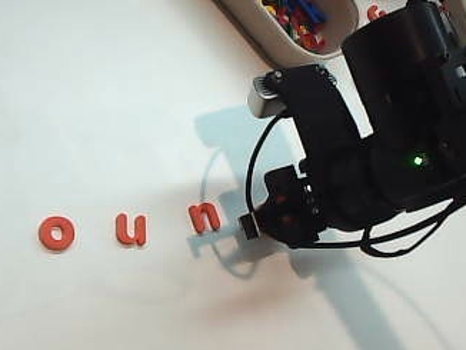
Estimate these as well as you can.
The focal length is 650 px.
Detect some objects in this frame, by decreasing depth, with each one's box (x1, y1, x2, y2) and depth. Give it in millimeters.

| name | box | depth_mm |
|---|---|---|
| red letter n | [189, 203, 222, 234] | 524 |
| red letter n | [116, 213, 147, 247] | 492 |
| red letter o | [39, 216, 74, 251] | 460 |

